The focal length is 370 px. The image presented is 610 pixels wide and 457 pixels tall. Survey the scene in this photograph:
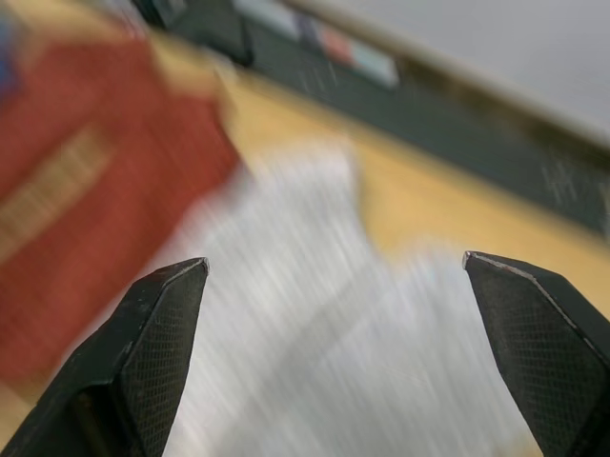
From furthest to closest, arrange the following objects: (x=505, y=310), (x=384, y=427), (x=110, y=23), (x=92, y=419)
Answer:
(x=110, y=23), (x=384, y=427), (x=505, y=310), (x=92, y=419)

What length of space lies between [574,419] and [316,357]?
0.444ft

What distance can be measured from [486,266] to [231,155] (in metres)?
0.17

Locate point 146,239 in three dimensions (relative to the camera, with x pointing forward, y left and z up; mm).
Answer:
(208, 90, -7)

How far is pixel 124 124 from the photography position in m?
0.23

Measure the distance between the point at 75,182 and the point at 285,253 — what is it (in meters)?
0.14

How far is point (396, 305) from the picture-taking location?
19.7 centimetres

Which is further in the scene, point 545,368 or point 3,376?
point 3,376

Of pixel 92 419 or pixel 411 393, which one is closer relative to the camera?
pixel 92 419

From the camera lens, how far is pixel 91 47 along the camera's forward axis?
0.24 meters

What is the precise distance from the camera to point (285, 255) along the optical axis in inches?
8.01

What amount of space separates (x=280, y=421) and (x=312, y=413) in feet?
0.05

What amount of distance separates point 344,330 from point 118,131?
18.3cm

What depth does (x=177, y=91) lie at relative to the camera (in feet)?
0.80

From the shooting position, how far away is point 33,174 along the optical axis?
22.4cm

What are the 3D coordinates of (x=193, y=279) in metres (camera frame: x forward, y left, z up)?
(0.092, 0.028, -0.013)

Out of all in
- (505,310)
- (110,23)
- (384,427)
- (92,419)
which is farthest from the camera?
(110,23)

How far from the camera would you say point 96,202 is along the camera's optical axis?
0.22 metres

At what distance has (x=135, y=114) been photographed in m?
0.23

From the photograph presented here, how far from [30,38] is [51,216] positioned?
129 millimetres

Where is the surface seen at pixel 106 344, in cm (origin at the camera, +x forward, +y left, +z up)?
(6.1, 3.3, -1.9)

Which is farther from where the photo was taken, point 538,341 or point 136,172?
point 136,172

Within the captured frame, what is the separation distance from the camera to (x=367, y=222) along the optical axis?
0.21 m
